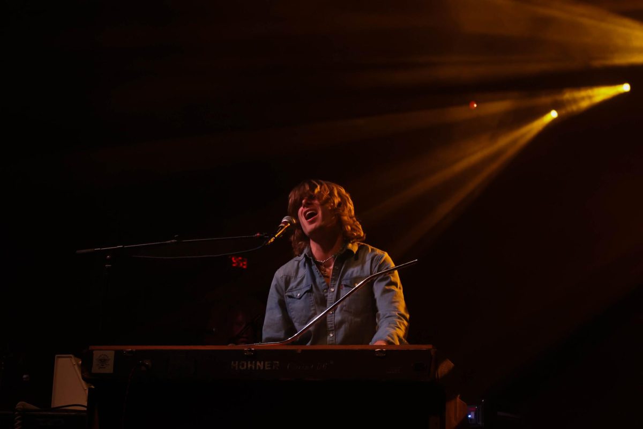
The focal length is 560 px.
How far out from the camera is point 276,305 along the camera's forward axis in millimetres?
2787

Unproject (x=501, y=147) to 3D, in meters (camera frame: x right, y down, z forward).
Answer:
(1.93, -0.72, 6.04)

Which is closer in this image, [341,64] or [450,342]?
[341,64]

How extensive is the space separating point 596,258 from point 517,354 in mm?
1261

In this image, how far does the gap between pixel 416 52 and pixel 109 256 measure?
3.35 meters

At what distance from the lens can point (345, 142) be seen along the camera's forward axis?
19.2ft

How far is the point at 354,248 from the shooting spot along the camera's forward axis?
110 inches

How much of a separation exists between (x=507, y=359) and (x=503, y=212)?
1.53m

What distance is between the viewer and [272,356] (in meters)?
1.75

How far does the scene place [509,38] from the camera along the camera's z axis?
4.93m

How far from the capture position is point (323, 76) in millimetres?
5078

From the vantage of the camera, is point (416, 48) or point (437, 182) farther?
point (437, 182)

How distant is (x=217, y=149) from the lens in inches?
223

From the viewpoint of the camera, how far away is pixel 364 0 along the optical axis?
4.25m

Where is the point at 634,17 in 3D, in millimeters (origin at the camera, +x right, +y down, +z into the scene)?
(2611, -1645, 4695)

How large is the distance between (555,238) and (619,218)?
2.08 feet

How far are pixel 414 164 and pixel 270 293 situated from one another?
3546 millimetres

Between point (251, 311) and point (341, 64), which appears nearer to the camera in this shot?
point (341, 64)

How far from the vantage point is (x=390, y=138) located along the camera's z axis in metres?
5.82

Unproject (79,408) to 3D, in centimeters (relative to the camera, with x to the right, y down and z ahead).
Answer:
(-142, 113, 329)

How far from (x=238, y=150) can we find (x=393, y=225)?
6.25 feet
